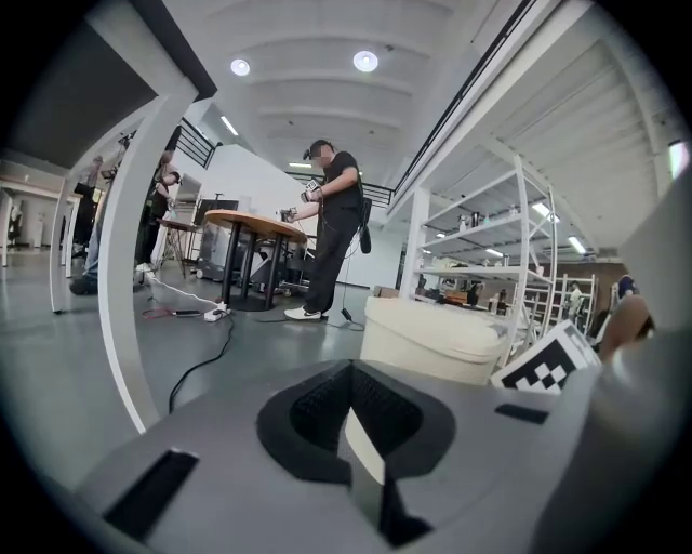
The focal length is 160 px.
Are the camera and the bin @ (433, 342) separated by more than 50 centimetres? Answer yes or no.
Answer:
No
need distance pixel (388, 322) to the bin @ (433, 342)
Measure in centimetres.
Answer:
The segment joining pixel (388, 322) and the bin @ (433, 342) has a length of 9 centimetres.
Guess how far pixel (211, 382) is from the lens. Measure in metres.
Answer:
The estimated depth of pixel (211, 382) from the camera is 0.41 metres.
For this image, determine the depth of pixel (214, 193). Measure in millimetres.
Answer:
From where the picture was taken, pixel (214, 193) is about 3304 millimetres away.
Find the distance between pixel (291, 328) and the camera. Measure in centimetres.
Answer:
The camera is separated from pixel (291, 328) by 110 centimetres.
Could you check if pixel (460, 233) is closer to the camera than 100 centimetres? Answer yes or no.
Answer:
No
